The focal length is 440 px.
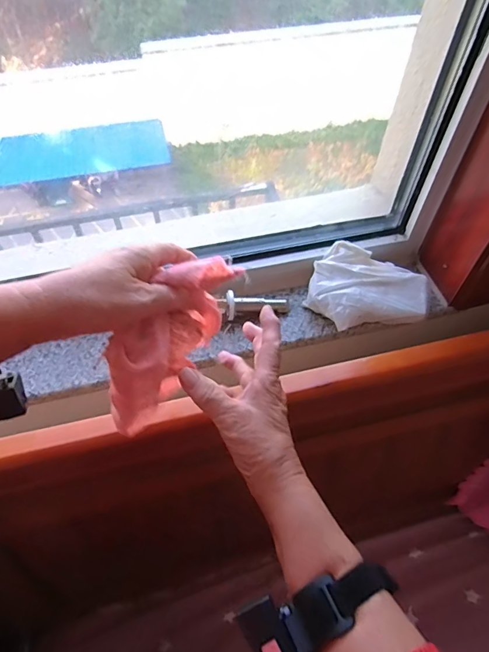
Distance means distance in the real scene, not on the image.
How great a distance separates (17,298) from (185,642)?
786 mm

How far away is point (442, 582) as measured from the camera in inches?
33.06

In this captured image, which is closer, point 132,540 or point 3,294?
point 3,294

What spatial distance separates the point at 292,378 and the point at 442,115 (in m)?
0.348

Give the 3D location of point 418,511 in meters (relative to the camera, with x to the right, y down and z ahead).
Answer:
(0.348, 0.371, 0.875)

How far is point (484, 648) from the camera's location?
792 millimetres

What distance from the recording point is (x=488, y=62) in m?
0.430

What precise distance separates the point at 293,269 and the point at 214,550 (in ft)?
1.763

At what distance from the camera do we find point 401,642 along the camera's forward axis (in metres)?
0.281

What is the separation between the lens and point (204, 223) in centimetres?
75.1

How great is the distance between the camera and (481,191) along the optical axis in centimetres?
51.4

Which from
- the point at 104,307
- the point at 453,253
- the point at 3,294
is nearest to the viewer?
the point at 3,294

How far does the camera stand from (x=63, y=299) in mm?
298

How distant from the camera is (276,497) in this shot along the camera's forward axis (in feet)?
1.110

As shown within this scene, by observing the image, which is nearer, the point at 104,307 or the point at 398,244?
the point at 104,307

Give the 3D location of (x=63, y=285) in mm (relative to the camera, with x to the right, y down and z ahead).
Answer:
(-124, -28, 299)

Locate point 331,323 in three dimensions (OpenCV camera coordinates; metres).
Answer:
(0.118, -0.003, 0.599)

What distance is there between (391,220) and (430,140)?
0.482 feet

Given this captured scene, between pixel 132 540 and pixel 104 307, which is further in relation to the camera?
pixel 132 540

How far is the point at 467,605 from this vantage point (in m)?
0.818

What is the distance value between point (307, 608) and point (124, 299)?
0.837 feet

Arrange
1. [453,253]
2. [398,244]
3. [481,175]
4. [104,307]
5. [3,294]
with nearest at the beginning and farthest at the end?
[3,294]
[104,307]
[481,175]
[453,253]
[398,244]

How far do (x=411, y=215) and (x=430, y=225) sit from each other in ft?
0.114
